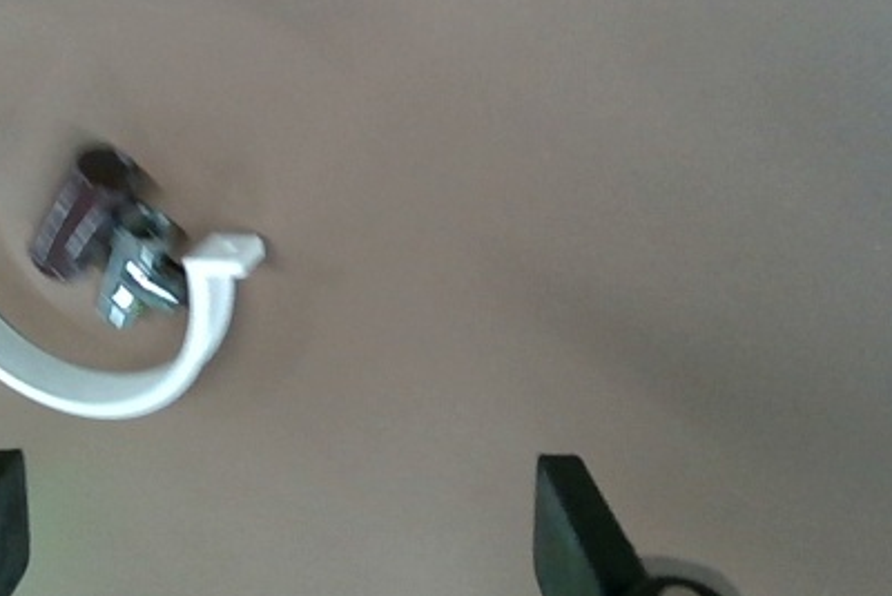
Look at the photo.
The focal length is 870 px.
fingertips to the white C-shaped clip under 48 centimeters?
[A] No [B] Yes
B
